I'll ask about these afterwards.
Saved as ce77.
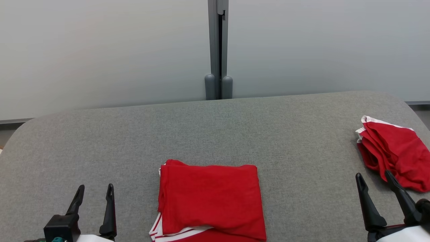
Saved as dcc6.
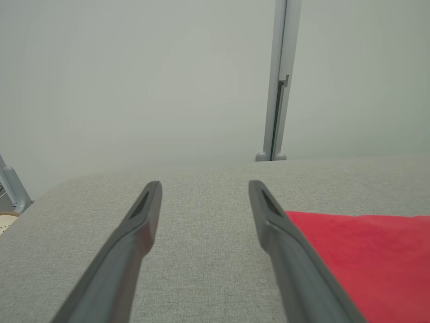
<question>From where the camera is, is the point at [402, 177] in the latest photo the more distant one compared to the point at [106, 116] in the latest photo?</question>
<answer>Nope</answer>
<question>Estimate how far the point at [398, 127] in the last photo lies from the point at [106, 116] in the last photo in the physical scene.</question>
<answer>1.011m</answer>
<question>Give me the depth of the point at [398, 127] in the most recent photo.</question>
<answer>0.775m</answer>
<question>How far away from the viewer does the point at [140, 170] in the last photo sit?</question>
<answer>0.493m</answer>
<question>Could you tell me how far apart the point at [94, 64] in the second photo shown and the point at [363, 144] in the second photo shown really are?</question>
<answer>0.944m</answer>
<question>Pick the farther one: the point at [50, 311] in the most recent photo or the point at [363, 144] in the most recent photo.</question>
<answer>The point at [363, 144] in the most recent photo</answer>
